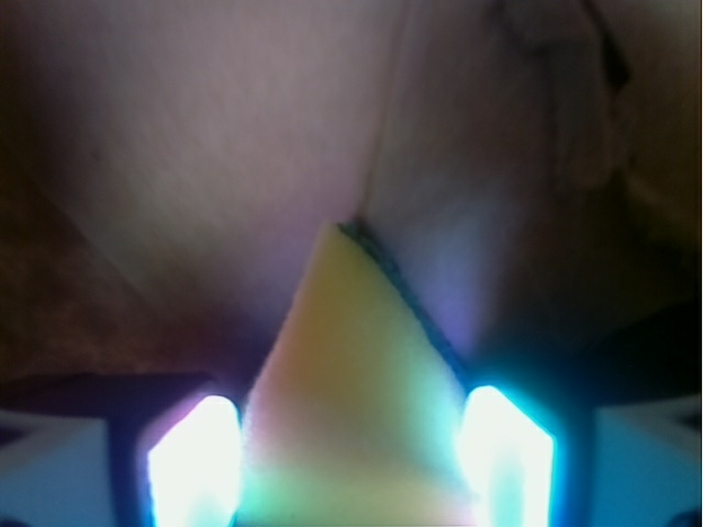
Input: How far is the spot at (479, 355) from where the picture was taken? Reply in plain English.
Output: Approximately 7.3 cm.
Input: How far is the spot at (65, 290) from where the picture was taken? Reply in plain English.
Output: Approximately 9.0 cm.
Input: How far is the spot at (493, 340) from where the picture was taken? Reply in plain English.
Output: Approximately 7.2 cm.
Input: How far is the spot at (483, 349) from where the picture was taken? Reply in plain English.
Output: Approximately 7.3 cm.
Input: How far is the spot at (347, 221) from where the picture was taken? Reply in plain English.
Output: Approximately 6.9 cm.
